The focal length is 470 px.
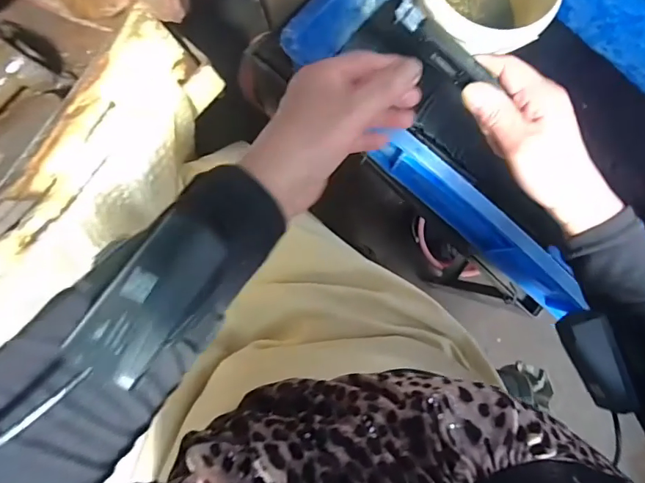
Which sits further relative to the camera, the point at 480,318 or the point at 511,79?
the point at 480,318

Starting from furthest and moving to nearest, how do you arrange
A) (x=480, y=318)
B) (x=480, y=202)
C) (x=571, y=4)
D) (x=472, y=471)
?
(x=480, y=318)
(x=571, y=4)
(x=480, y=202)
(x=472, y=471)

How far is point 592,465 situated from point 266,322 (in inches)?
12.96

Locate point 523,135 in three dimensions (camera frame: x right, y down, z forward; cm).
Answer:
(14.1, -7.4, 30.2)

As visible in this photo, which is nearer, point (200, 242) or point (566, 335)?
point (200, 242)

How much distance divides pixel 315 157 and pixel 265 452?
0.511 ft

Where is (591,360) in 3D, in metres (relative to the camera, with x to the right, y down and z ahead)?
(0.186, 0.081, 0.306)

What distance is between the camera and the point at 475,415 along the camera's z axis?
0.690 ft

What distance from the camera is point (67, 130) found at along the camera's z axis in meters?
0.42

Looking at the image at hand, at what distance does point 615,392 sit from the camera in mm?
304

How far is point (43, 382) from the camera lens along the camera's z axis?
0.22 m

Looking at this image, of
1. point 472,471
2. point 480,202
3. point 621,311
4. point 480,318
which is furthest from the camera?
point 480,318

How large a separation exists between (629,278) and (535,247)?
16.3 cm

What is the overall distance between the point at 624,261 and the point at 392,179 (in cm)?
34.4

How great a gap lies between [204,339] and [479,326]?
1.02 meters

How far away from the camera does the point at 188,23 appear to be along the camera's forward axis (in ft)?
2.61

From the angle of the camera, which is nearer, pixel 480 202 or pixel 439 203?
pixel 480 202

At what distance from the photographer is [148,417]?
0.841 feet

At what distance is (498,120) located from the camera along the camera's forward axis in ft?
1.01

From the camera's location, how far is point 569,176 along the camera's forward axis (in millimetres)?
302

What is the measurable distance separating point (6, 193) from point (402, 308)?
1.117 ft

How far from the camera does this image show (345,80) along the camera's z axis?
11.51 inches

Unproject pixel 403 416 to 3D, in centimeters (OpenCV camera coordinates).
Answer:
(3.7, 7.6, 21.1)
